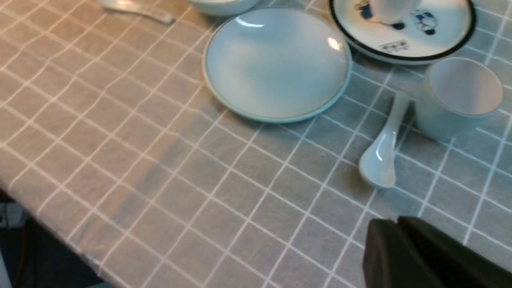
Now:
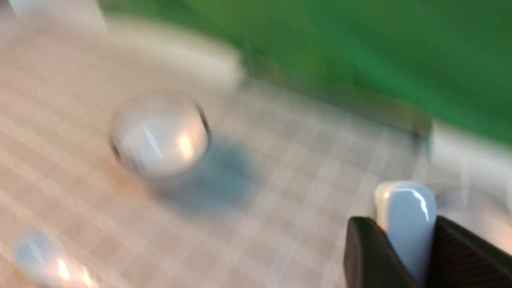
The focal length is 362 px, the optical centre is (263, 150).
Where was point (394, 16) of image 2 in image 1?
out of view
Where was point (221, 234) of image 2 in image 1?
out of view
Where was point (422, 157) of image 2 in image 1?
out of view
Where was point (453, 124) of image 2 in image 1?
out of view
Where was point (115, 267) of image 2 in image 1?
out of view
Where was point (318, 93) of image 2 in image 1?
out of view
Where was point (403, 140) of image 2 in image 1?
out of view
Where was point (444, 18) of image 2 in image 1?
out of view
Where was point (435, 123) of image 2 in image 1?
out of view
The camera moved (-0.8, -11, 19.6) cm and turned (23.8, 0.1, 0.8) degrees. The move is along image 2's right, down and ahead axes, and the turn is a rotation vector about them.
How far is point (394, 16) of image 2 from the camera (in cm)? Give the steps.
Match in image 1: out of view, so can't triangulate
Depth by eye ≈ 45.3 cm
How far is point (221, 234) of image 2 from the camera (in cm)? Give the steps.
Match in image 1: out of view, so can't triangulate
Depth by eye ≈ 41.5 cm
